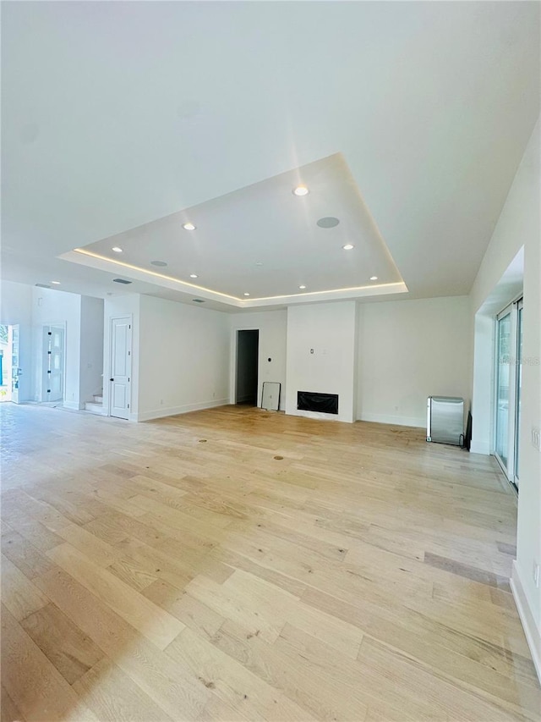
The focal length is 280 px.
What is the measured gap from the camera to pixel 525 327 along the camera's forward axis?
179 centimetres

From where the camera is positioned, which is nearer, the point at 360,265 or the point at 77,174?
the point at 77,174

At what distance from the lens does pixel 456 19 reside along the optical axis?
3.57ft

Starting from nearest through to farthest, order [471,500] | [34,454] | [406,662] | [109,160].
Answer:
[406,662]
[109,160]
[471,500]
[34,454]

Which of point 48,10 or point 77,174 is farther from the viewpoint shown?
point 77,174

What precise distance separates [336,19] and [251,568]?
293cm

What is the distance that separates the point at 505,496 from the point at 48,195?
5410 millimetres

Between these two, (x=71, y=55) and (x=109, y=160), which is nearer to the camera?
(x=71, y=55)

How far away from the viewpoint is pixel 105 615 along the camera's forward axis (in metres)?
1.58

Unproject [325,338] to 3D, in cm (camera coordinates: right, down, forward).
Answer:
(134, -53, 679)

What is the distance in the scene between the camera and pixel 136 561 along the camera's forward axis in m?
2.00

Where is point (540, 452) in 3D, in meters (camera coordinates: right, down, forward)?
(1.46, 0.49, 1.51)

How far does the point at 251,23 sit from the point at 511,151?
68.5 inches

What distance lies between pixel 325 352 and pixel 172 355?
12.4 feet

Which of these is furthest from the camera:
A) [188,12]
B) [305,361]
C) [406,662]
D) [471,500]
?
[305,361]

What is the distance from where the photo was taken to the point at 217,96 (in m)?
1.44

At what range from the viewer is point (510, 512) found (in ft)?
8.95

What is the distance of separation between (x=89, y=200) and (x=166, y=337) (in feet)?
14.7

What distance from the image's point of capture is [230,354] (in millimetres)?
8836

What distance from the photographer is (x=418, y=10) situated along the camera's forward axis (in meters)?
1.06

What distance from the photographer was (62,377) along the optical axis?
8.64m

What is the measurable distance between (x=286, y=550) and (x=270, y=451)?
2267mm

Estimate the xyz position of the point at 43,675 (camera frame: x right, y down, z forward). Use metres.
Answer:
(-1.03, 1.43, 1.27)
